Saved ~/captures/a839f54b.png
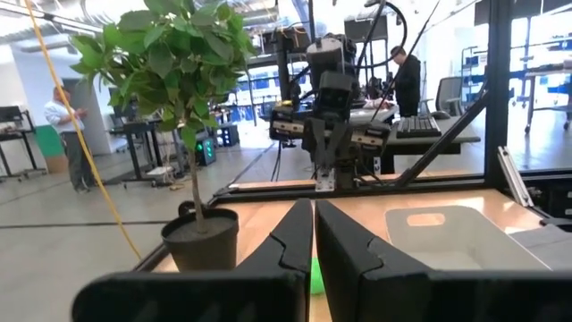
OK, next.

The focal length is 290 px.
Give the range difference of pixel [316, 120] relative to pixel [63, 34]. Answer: -13.4 feet
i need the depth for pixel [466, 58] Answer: 12.5 feet
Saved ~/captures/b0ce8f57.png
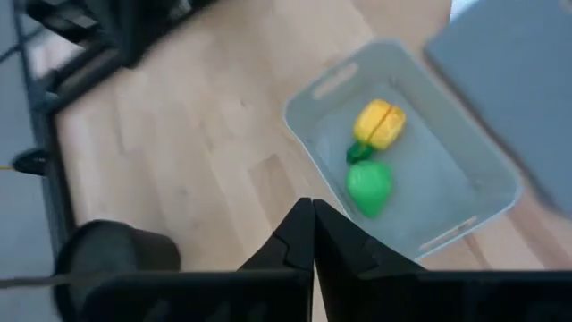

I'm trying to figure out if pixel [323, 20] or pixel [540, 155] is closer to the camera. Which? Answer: pixel [540, 155]
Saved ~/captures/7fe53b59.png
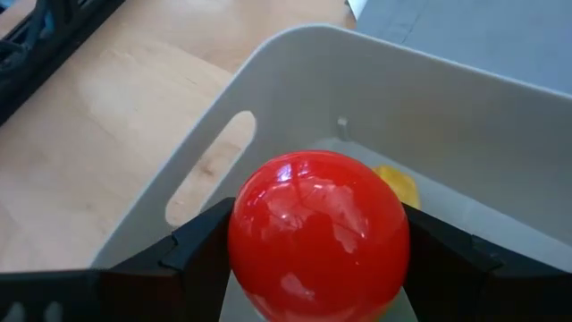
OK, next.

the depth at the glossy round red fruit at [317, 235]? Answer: 0.2 feet
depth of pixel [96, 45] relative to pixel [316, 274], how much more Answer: 0.7 feet
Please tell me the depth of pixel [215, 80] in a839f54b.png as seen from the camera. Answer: 1.2 feet
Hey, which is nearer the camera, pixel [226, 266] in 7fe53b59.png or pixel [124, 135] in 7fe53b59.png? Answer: pixel [226, 266] in 7fe53b59.png
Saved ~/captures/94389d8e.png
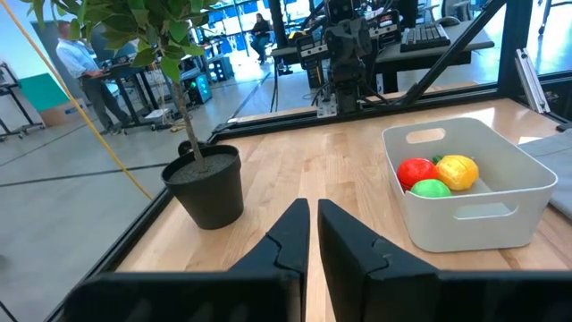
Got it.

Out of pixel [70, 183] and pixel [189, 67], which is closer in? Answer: pixel [70, 183]
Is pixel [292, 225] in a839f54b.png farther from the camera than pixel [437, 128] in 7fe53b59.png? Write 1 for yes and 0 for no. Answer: 0
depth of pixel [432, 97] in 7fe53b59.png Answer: 0.3 feet
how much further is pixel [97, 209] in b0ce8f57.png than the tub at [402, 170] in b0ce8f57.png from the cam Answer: 0.4 feet
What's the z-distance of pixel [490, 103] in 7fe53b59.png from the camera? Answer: 0.3 feet
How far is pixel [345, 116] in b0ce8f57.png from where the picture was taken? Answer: 1.2 feet
